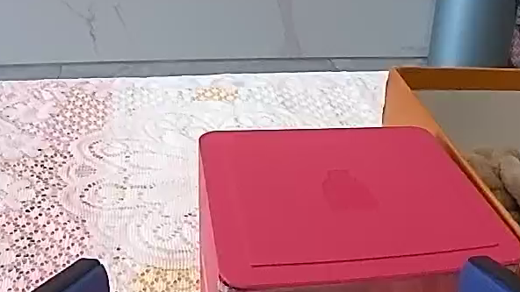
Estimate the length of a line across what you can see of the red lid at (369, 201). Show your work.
True size ≈ 11.2 cm
Endpoints: (209, 211), (482, 195)
Size in pixels = √((482 − 209)² + (211 − 195)²) = 273 px
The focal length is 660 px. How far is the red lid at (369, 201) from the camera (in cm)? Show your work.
Depth = focal length × true size / size in pixels = 660 × 11.2 / 273 = 27.1 cm
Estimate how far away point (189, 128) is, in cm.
55.7
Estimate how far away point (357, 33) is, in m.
1.875
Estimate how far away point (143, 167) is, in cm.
49.3
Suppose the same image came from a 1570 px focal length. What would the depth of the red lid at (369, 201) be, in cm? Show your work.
Depth = focal length × true size / size in pixels = 1570 × 11.2 / 273 = 64.4 cm
